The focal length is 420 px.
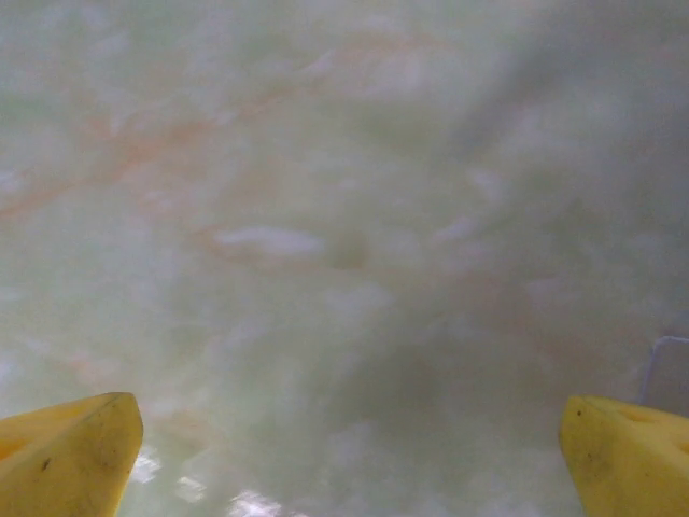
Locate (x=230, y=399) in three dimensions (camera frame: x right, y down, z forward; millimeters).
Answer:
(-32, 40, 120)

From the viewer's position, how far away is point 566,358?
0.122 m

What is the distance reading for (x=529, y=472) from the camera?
12.0cm

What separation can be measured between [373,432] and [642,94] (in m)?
0.129

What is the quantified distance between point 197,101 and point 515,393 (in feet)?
0.414

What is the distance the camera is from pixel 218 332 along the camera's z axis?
0.121 meters

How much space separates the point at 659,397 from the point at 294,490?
109 mm

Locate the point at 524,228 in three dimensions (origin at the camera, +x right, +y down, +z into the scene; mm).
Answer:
(53, -9, 124)

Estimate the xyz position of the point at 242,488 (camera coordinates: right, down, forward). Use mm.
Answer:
(-29, 65, 119)

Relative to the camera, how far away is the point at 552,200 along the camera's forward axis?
12.4cm

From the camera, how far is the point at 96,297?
0.121 m

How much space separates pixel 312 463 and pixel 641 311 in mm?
105

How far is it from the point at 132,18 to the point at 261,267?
0.085m

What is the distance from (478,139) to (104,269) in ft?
0.380

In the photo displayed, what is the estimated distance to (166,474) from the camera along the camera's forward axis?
119 millimetres

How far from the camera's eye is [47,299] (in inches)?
4.77

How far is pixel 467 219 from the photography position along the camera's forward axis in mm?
124

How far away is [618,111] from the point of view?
12.6cm
